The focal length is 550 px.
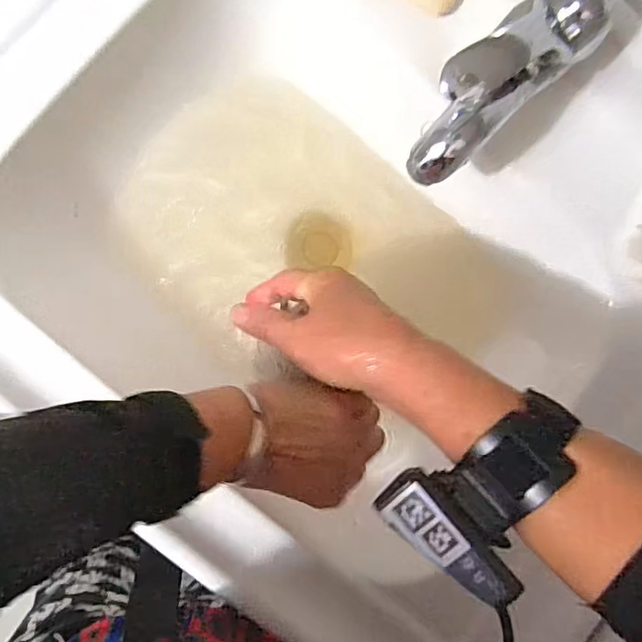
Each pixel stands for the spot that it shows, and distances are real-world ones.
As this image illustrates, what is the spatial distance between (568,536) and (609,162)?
29.5cm

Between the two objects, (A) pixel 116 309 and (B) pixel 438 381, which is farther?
(A) pixel 116 309

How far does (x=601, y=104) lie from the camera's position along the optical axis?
0.405m

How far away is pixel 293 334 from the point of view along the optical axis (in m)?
0.312

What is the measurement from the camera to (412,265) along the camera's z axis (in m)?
0.510

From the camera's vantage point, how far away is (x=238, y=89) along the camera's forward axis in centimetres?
44.6

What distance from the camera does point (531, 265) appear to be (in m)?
0.474

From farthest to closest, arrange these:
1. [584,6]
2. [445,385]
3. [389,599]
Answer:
[389,599], [584,6], [445,385]

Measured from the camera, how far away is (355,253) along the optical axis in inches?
20.30

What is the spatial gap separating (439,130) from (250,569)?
0.310 metres

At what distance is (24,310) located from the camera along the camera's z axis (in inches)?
13.78

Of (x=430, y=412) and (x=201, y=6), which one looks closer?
(x=430, y=412)

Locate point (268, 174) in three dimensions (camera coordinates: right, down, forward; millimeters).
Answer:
(-47, -131, 486)

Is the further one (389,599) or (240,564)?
(389,599)

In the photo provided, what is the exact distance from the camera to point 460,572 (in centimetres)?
26.5

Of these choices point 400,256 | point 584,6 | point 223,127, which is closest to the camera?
point 584,6

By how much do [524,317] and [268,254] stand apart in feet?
0.740

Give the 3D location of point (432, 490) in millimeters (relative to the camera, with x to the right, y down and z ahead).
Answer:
(52, 80, 270)

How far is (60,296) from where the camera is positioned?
378 mm

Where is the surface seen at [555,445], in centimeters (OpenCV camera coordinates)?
(10.0, 5.3, 25.0)

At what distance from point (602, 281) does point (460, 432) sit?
0.256 metres

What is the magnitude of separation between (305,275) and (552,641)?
307 millimetres

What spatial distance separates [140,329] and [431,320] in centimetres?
25.7
